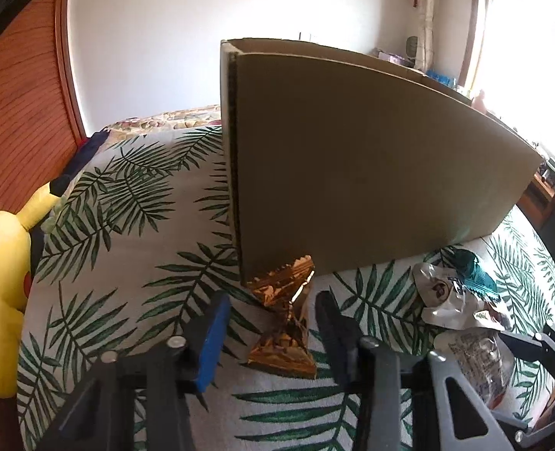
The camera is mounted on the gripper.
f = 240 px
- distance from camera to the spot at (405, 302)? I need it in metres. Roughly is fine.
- 0.14 m.
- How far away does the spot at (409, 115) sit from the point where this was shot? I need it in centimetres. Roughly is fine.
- 7 cm.
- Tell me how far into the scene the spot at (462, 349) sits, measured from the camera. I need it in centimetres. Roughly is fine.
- 10 cm.
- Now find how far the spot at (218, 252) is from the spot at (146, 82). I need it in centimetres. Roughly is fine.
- 193 cm.
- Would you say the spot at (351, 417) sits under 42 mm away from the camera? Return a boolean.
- False
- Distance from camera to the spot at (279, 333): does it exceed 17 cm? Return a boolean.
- False
